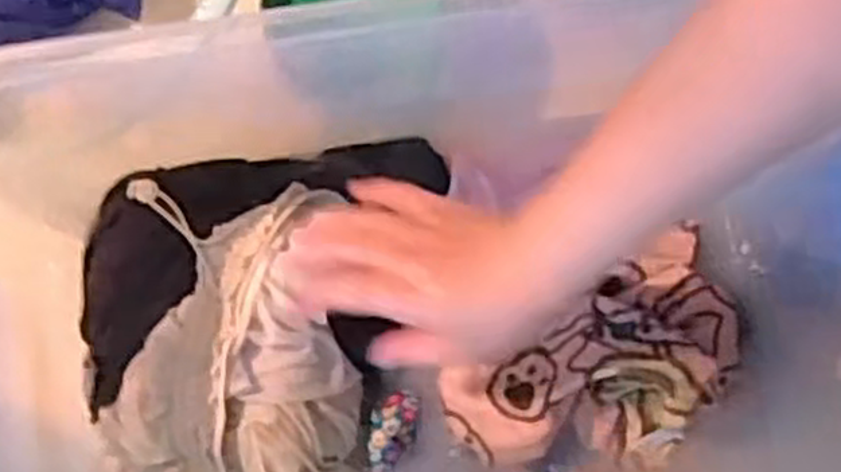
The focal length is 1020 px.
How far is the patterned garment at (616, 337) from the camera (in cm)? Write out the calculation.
Edges: (477, 457), (731, 301)
Actual span ≈ 18.1 cm
Span in pixels = sqrt((731 - 477)^2 + (457 - 301)^2) = 298 px
Distance = focal length * actual span / span in pixels = 1020 * 18.1 / 298 = 62.0 cm
